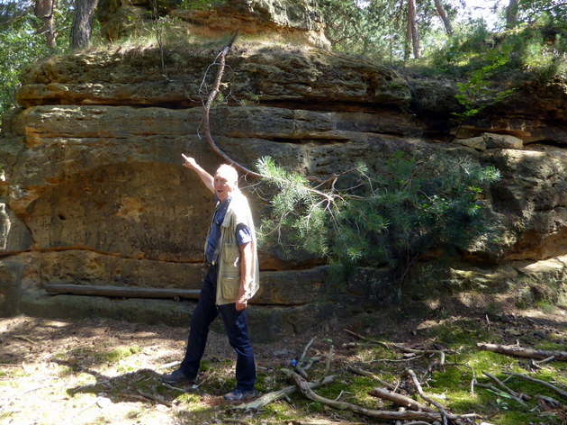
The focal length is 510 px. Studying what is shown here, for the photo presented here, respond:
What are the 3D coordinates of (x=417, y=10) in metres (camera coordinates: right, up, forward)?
(4.23, 6.50, 16.81)

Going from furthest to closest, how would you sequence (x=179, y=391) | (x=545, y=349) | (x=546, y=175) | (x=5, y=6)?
1. (x=5, y=6)
2. (x=546, y=175)
3. (x=545, y=349)
4. (x=179, y=391)

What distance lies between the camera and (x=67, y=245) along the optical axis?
21.9 ft

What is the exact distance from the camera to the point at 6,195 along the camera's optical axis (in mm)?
6477

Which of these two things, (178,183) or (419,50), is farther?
(419,50)

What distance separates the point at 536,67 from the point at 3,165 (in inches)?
304

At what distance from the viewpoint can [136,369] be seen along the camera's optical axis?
5140mm

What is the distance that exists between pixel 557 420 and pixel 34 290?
19.3 feet

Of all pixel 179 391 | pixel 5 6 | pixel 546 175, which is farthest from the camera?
pixel 5 6

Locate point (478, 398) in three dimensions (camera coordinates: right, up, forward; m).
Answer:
(1.67, -1.60, 4.79)

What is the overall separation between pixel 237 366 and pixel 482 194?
4205mm

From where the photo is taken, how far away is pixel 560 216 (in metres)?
7.56

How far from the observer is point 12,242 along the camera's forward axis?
6461 mm

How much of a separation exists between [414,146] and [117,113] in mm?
4027

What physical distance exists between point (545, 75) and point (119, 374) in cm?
716

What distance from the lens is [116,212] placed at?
6697mm

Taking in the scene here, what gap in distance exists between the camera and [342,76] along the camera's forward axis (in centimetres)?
714

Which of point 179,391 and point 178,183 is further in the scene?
point 178,183

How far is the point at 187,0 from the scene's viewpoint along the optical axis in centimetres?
725

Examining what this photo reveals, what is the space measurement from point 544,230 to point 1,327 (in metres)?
7.21

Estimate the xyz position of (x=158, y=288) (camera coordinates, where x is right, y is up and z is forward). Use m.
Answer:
(-1.64, -0.99, 6.62)

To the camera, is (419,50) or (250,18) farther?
(419,50)

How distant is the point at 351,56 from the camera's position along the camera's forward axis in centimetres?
747
